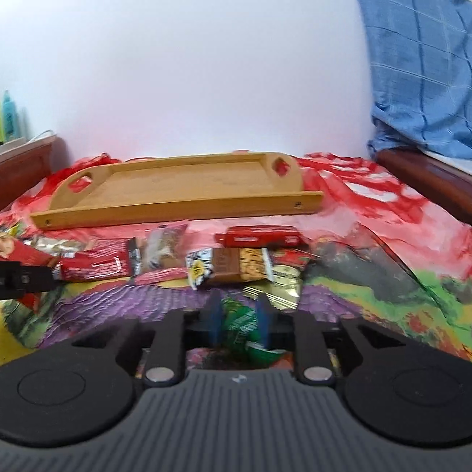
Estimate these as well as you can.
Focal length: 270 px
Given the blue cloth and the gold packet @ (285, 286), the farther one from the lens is the blue cloth.
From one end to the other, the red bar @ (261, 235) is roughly 3.3 inches.
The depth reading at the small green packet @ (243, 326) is 5.0 inches.
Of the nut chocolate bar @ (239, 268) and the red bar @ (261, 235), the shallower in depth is the nut chocolate bar.
